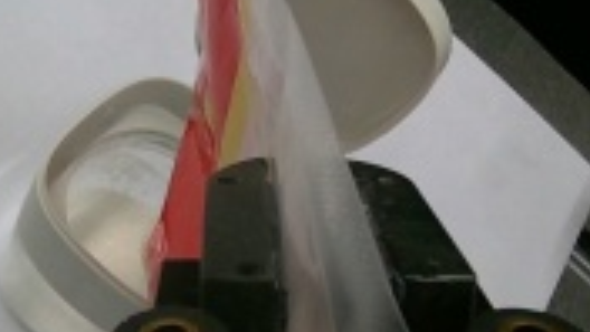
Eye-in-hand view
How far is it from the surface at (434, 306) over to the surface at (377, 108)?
Somewhere around 14.5 centimeters.
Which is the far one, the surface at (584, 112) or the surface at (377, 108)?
the surface at (584, 112)
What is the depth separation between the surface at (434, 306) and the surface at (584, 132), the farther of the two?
137.2 centimeters behind.
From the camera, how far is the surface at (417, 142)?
The surface at (417, 142) sits about 42.6 centimeters away.
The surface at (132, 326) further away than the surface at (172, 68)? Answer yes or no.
No
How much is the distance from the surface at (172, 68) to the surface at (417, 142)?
Looks like 14.7 centimeters.
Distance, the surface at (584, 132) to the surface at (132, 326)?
I get 149.6 centimeters.
